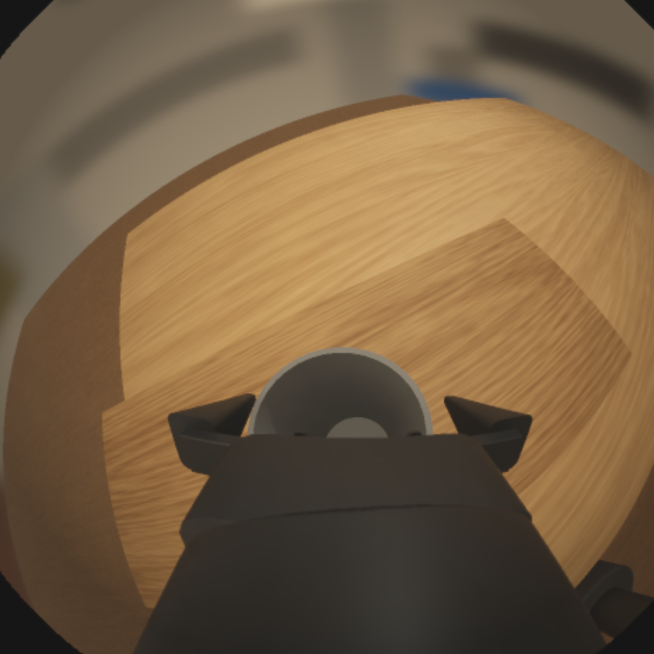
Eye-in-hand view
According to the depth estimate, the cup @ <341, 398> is 176 millimetres from the camera.
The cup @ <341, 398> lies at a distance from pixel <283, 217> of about 309 millimetres.
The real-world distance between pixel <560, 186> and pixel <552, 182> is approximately 20 millimetres.
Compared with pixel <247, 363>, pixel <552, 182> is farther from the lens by 71 millimetres.
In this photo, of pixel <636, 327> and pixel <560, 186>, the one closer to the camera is pixel <636, 327>.
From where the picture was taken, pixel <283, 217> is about 382 millimetres away.
